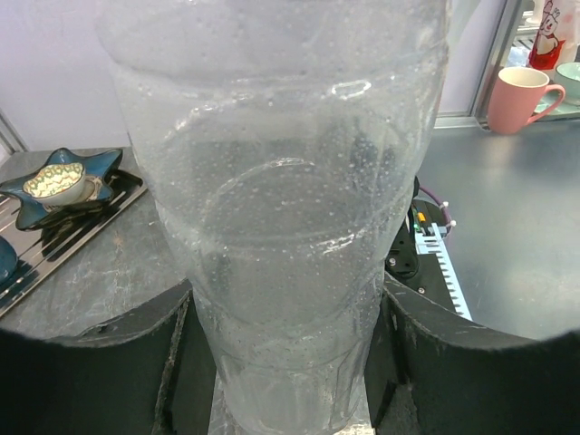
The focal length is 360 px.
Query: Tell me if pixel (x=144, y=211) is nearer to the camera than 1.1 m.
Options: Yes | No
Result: Yes
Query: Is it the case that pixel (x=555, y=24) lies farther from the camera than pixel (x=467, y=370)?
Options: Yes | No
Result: Yes
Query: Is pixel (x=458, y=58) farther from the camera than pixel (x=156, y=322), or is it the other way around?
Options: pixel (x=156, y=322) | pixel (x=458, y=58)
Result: pixel (x=458, y=58)
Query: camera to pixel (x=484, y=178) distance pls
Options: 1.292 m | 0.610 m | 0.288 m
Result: 0.610 m
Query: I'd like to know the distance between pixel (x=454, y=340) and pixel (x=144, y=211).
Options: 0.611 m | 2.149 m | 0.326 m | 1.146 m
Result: 0.611 m
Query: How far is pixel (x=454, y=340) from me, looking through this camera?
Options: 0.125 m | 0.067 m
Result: 0.067 m
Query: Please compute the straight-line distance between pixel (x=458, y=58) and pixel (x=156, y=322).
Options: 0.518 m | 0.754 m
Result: 0.754 m
